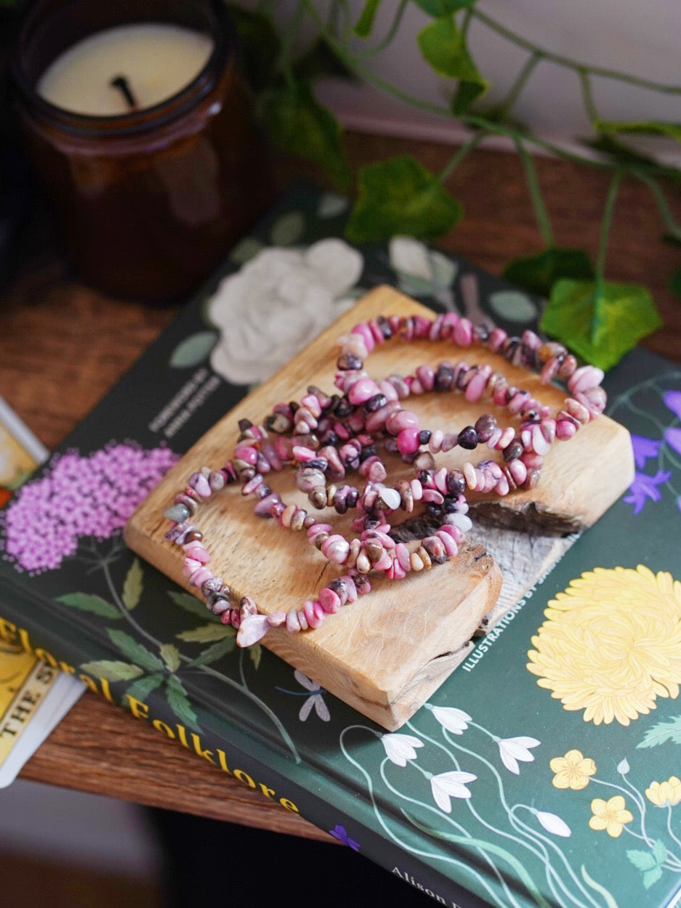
Operator: Camera distance of the plant stem at column 607, row 225?
Robot: 48.3 centimetres
Operator: What depth would a depth sensor at the camera report for the cream candle wax at column 126, row 68?
Robot: 48.9 centimetres
Operator: Is the gap between the camera and the surface at column 123, row 243 smaller than 110 centimetres? (yes/no)
Robot: yes
Operator: What distance separates the wooden display slab from the camera?
Robot: 40.5 centimetres
Operator: What distance separates the wooden display slab at column 415, row 606 from the green ivy leaf at column 599, row 319?
Robot: 12.2 centimetres
Operator: What's the straight distance from the surface at column 270, row 434 over to the cream candle wax at column 126, row 68?
Robot: 14.4 centimetres
Operator: Give the depth of the green ivy leaf at column 599, row 319 relative to the camera.
Robot: 46.4 centimetres
Operator: How far is the plant stem at column 607, row 225 from the surface at column 238, row 148?
Robot: 12.7 centimetres
